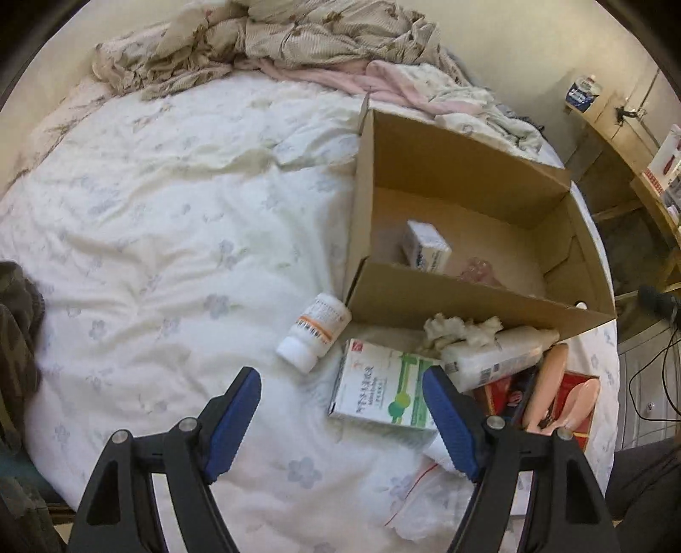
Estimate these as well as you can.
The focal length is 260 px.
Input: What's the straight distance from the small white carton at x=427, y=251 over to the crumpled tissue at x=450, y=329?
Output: Around 68 mm.
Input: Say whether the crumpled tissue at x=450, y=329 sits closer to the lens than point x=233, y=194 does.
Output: yes
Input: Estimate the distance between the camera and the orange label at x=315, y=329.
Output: The depth is 185 mm.
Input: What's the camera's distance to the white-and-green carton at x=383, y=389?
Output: About 172 mm from the camera.
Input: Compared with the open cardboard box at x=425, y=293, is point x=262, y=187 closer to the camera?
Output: no
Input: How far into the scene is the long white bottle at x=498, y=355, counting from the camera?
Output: I'd estimate 168 mm.
